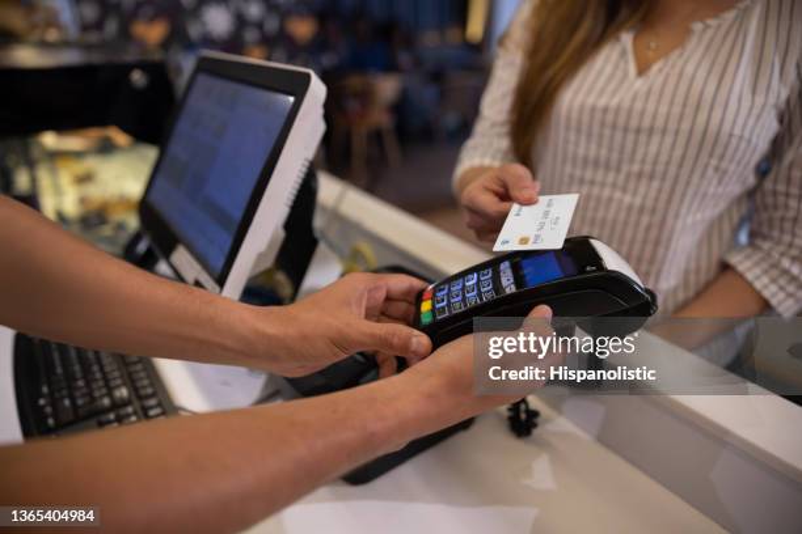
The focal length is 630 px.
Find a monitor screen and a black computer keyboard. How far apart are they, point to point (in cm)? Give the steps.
Monitor screen: at (216, 162), depth ≈ 70.6 cm
Black computer keyboard: at (83, 388), depth ≈ 65.7 cm
Gap in the image plane ≈ 27.4 cm
Depth gap = 70.6 - 65.7 = 4.9 cm
Straight-line distance = √(gap in the image plane² + depth gap²) = √(27.4² + 4.9²) = 27.8 cm
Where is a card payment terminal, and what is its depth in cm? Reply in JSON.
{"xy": [532, 287], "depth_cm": 49.4}
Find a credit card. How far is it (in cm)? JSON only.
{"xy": [537, 224], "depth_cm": 52.5}
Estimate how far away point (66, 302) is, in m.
0.525
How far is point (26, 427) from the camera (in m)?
0.620
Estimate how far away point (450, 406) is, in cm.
45.4
